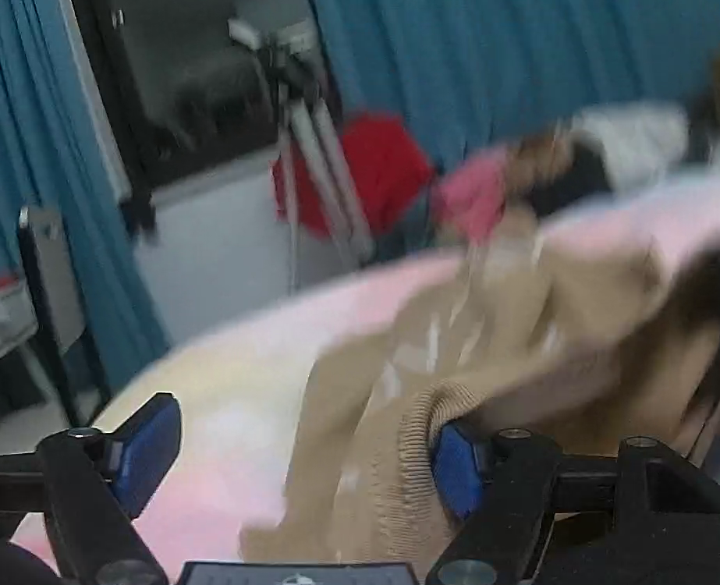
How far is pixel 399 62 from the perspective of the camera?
1.56m

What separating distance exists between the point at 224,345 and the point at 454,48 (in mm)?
1279

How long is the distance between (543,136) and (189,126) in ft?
3.68

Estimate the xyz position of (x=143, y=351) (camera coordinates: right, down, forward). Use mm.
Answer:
(-659, 185, 1697)

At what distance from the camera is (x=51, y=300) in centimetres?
119.7

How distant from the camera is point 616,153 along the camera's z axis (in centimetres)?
123.3

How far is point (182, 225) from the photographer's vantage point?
5.700 feet

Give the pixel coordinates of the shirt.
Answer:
(449, 387)

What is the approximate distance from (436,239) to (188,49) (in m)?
1.04

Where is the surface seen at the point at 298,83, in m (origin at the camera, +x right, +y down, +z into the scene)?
(-0.121, -0.427, 1.137)

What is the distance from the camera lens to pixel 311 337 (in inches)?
24.16

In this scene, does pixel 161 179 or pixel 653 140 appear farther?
pixel 161 179

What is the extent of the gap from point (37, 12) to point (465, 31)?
132.5 cm

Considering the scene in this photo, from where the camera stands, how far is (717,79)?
149.6cm

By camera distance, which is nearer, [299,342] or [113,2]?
[299,342]

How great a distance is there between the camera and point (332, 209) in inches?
47.59

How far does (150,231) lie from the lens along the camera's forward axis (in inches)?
67.99

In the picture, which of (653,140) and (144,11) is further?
(144,11)
